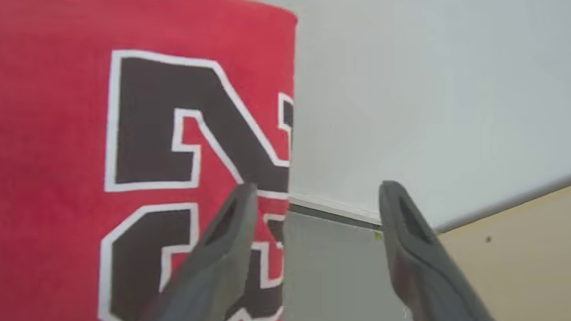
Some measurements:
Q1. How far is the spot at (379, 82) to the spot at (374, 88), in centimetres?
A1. 1.0 centimetres.

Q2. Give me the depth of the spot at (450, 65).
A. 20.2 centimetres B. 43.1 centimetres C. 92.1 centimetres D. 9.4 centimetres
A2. B.

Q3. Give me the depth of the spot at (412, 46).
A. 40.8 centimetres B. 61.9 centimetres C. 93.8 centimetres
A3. A.

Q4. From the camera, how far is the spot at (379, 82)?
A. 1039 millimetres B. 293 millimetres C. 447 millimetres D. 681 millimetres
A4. C.

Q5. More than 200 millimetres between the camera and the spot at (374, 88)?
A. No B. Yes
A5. B.

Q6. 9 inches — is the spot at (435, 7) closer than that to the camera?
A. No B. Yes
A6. A.

